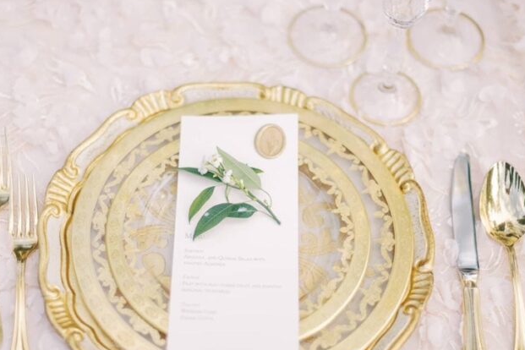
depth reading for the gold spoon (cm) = 98.4
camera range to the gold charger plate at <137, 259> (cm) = 95.0
